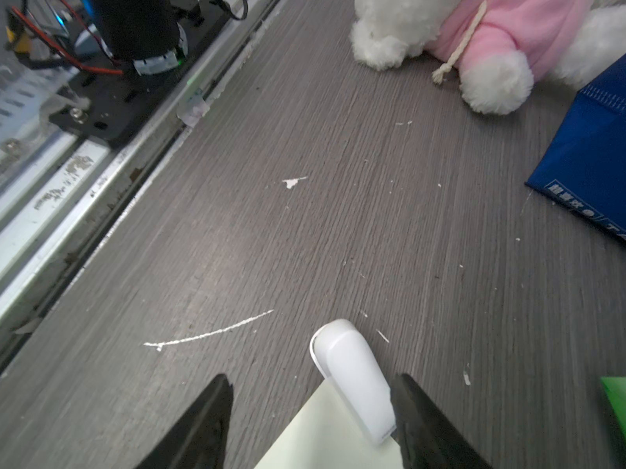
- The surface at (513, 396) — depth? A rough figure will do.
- 16 centimeters
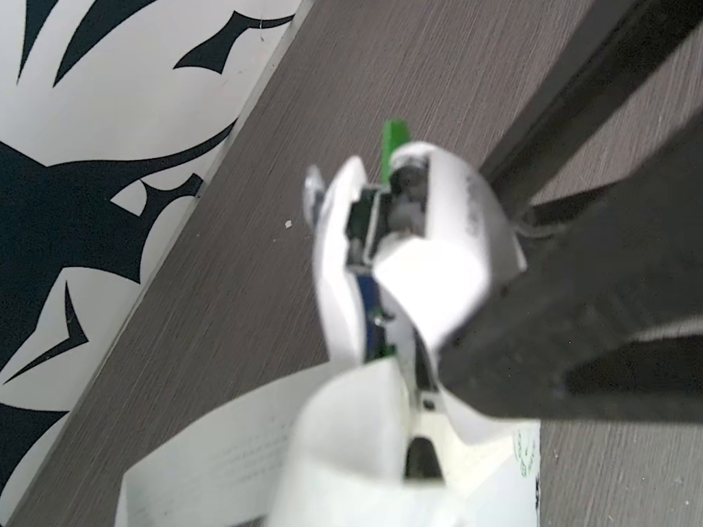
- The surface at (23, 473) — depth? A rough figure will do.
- 45 centimeters
